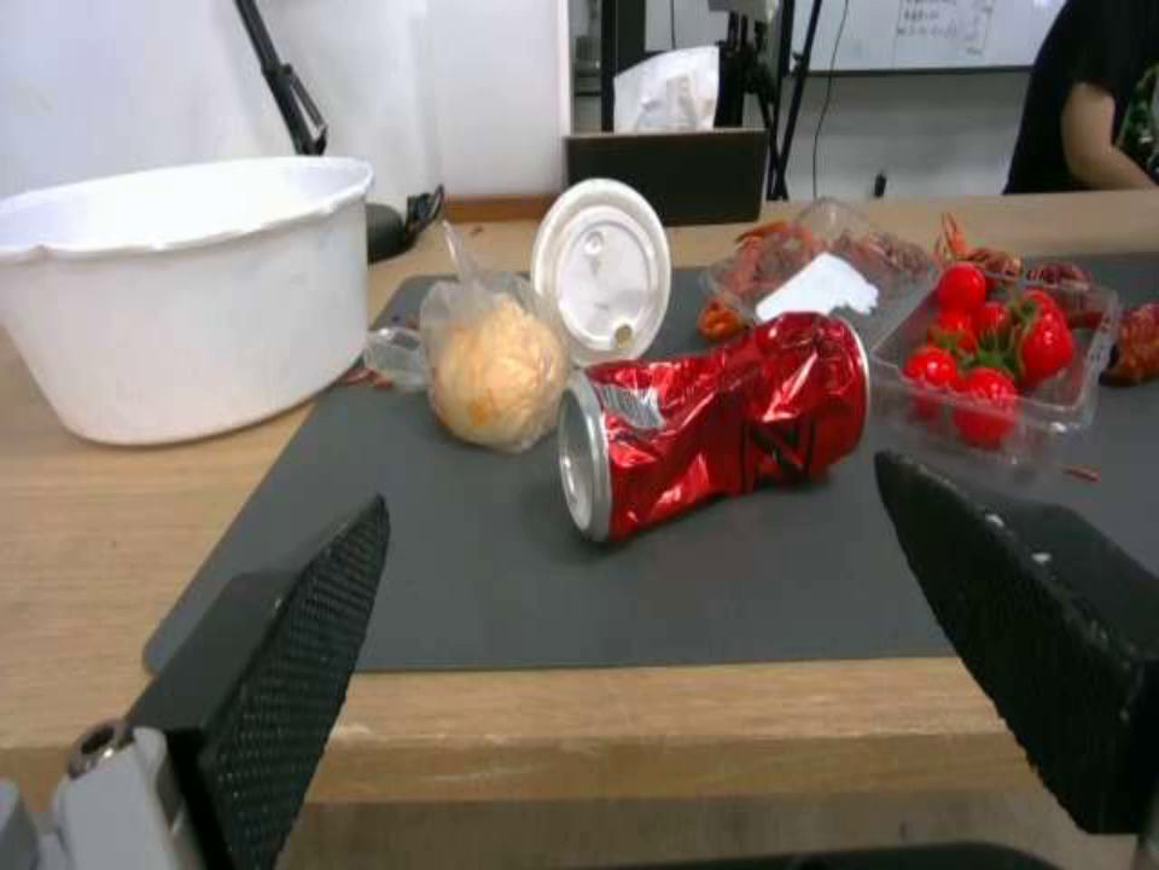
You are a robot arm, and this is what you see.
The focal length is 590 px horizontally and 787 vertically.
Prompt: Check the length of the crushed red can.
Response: 14.0 cm.

